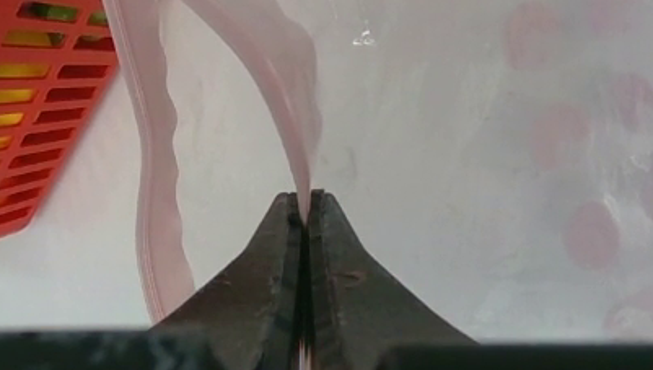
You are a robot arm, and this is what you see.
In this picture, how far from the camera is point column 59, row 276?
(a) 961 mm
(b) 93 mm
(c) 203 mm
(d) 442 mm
d

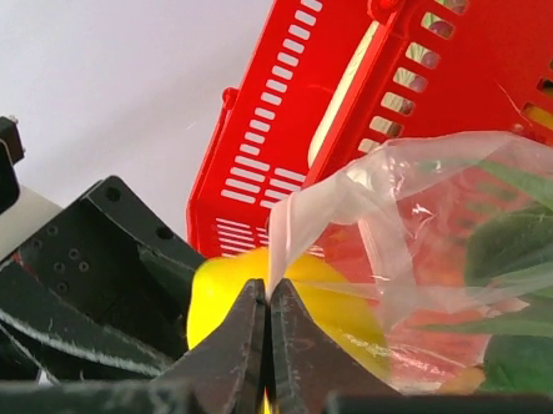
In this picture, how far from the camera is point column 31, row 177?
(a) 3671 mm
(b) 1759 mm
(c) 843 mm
c

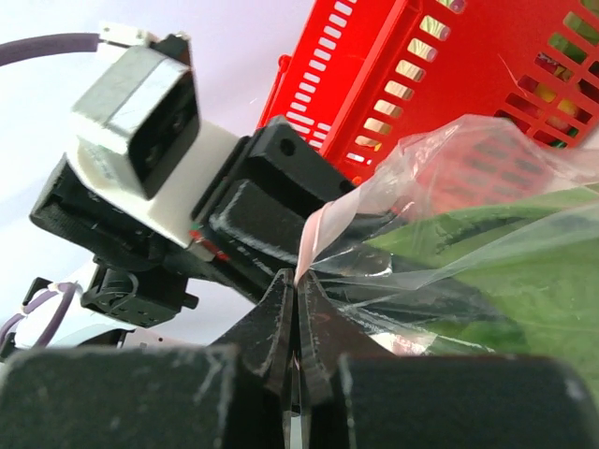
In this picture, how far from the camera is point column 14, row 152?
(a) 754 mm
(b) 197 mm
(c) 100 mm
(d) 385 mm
a

